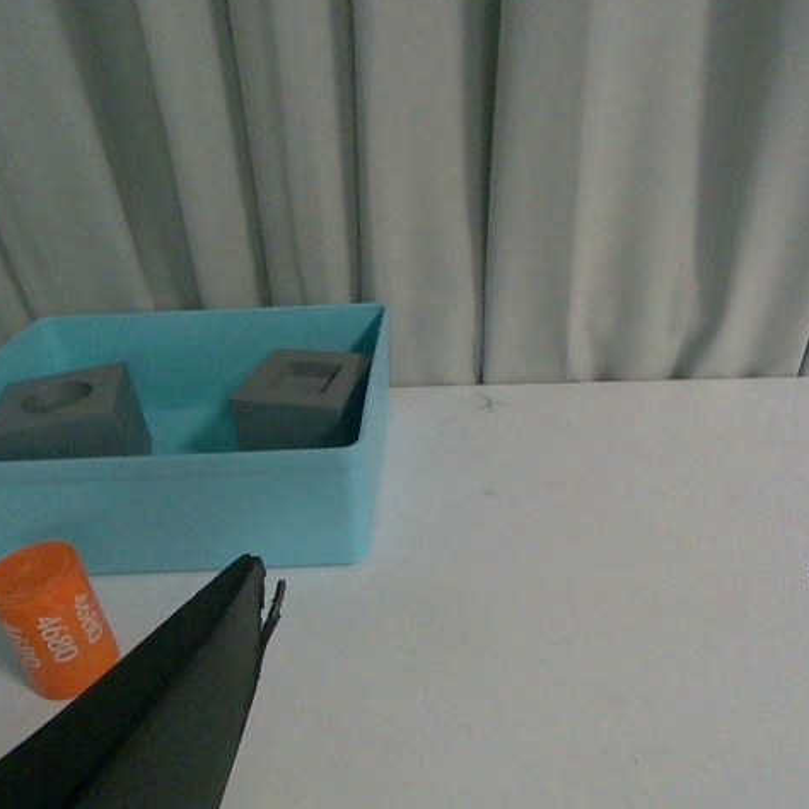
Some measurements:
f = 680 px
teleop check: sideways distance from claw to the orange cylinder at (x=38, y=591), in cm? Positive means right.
-22.7
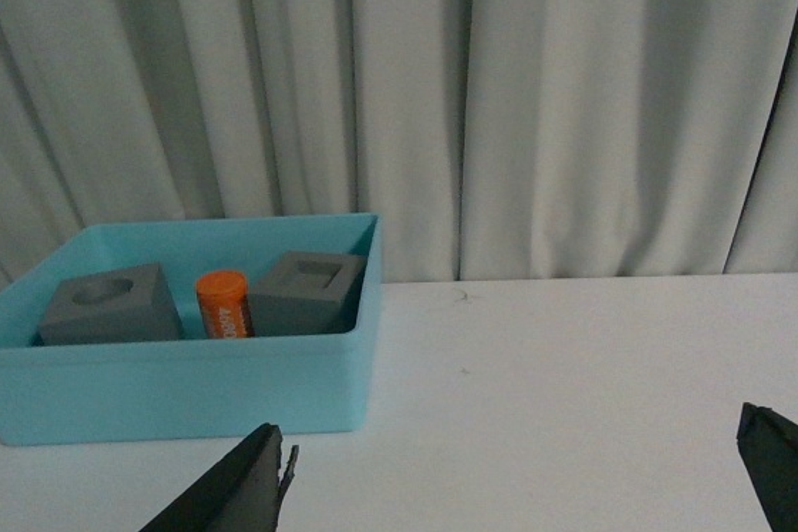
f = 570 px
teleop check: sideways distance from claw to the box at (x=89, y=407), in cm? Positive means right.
-28.7
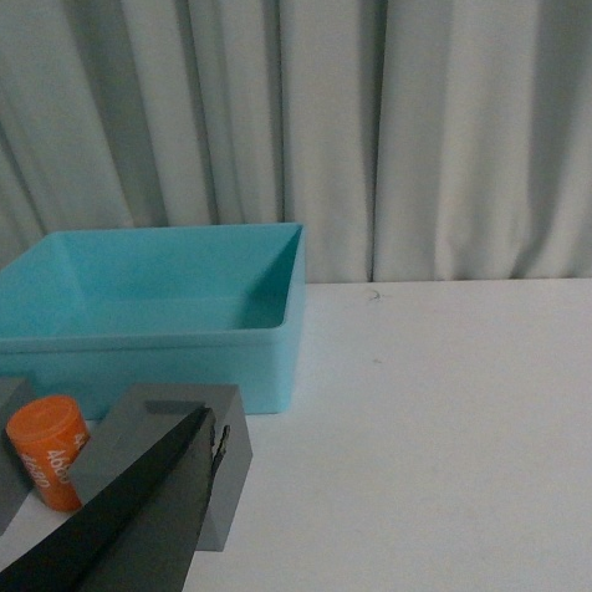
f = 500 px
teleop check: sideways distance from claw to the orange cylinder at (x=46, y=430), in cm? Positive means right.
-23.0
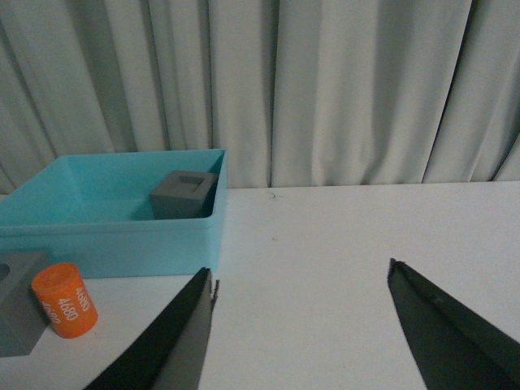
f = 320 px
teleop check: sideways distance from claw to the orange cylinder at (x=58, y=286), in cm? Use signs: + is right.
-22.9
